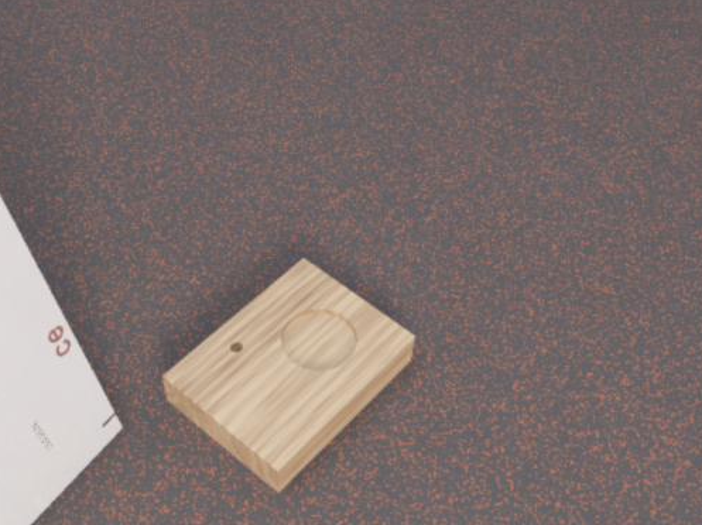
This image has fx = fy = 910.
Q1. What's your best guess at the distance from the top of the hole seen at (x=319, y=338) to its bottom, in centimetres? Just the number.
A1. 0.4

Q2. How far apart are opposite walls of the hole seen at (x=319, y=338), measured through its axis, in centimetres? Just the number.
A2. 3.4

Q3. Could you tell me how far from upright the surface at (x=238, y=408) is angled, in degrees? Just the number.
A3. 90

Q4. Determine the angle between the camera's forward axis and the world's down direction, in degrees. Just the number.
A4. 40

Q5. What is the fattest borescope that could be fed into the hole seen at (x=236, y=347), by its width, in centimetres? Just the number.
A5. 0.6

